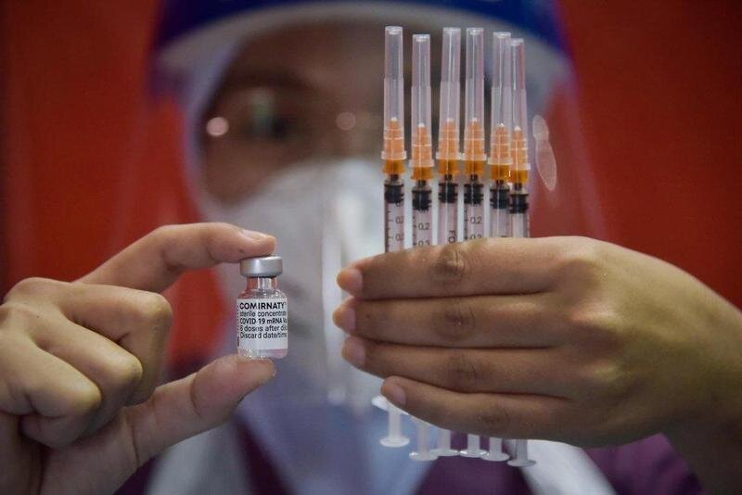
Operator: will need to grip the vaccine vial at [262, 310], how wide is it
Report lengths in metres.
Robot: about 0.018 metres
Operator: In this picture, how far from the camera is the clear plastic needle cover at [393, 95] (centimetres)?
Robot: about 41.8 centimetres
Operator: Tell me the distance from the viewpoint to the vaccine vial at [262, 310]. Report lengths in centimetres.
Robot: about 38.3 centimetres
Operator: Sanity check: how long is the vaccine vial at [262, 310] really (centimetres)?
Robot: about 3.5 centimetres
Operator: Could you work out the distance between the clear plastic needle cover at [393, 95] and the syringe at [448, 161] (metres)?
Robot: about 0.033 metres
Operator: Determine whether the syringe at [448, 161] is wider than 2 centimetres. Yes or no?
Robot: no
